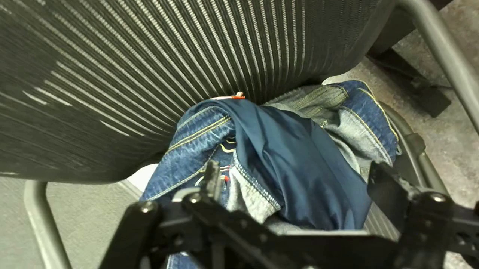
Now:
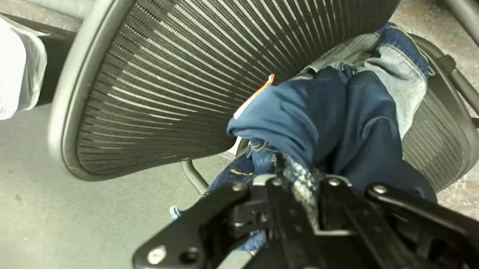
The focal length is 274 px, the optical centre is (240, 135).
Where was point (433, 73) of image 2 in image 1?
[400, 152]
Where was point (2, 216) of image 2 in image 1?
out of view
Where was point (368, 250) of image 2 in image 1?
on the gripper
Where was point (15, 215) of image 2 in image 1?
out of view
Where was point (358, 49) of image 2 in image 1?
[319, 102]
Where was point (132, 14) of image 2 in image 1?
out of view
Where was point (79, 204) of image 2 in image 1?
out of view
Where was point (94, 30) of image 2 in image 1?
out of view
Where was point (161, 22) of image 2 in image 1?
out of view
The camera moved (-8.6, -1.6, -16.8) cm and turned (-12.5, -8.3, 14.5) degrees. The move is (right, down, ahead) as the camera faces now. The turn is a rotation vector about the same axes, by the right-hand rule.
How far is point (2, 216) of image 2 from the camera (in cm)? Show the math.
Same point in image 1: out of view, so can't triangulate
Depth by eye ≈ 164.2 cm
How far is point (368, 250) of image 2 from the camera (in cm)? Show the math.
Same point in image 1: it moves with the camera, so can't triangulate
Depth by eye ≈ 8.0 cm
